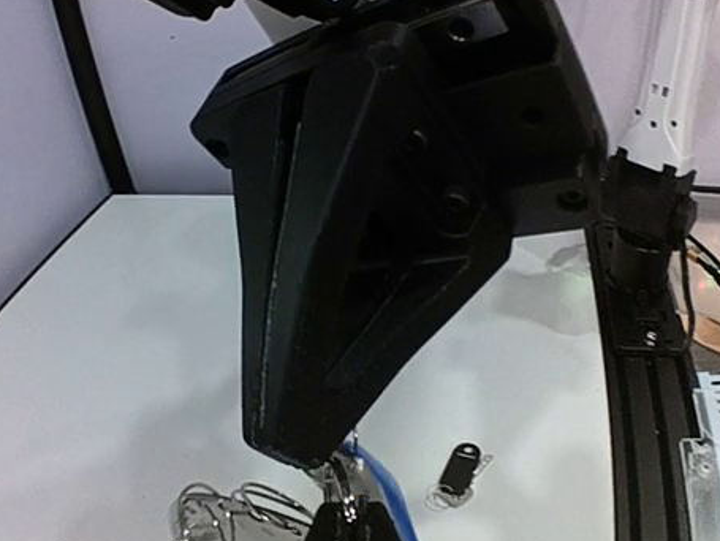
Say the depth of the point at (409, 488). (Unit: inches) A rough figure will do. Answer: 15 inches
Camera distance of the point at (429, 239), in inches? A rough figure will do. Answer: 5 inches
Tell me the distance from the viewpoint to the point at (581, 184). (Unit: inches) A rough figure will do. Answer: 5 inches
Check whether the point at (178, 222) lies at a greater depth than the point at (34, 506). Write 1 for yes and 0 for no. Answer: 1
does the point at (621, 480) exceed 25 inches in distance from the camera
Write 1 for yes and 0 for no. Answer: 0
